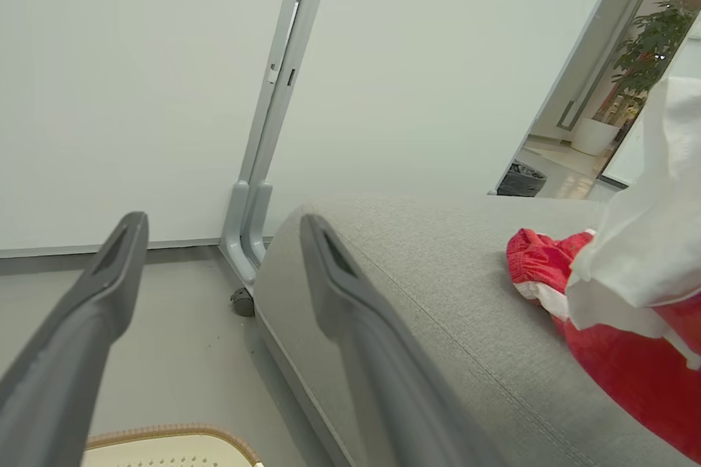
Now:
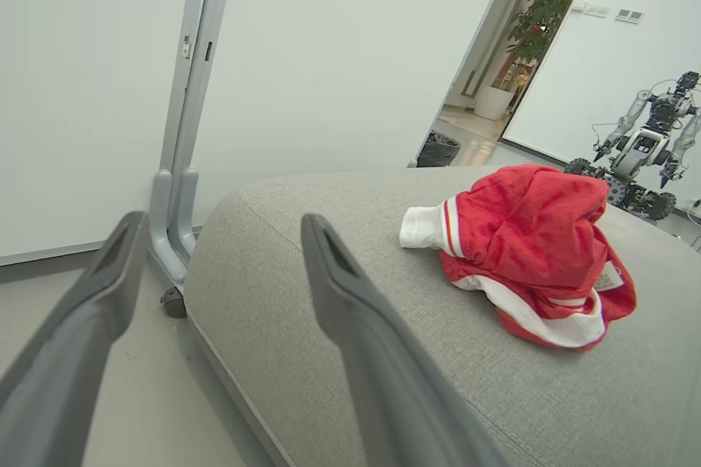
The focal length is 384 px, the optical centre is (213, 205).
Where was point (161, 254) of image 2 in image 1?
[234, 257]
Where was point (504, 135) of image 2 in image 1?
[604, 171]
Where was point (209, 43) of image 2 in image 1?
[292, 70]
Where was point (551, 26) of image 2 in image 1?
[666, 55]
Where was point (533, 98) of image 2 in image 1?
[638, 131]
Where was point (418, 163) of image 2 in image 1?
[498, 192]
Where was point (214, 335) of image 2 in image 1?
[280, 329]
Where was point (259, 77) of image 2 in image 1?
[337, 101]
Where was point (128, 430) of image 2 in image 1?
[196, 405]
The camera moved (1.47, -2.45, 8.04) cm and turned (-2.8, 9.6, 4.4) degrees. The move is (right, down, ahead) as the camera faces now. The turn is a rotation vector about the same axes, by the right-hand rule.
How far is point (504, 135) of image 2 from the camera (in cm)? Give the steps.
Same point in image 1: (604, 171)
Lens distortion: too large to triangulate
Depth by eye ≈ 346.3 cm
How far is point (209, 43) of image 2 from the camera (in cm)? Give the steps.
Same point in image 1: (292, 70)
Lens distortion: small
With the camera's turn undone = (292, 70) rotated by (2.8, -9.6, -4.4) degrees = (216, 48)
Disparity in x = 216 − 209 = 7 px, too small to triangulate
Depth by eye ≈ 71.7 cm
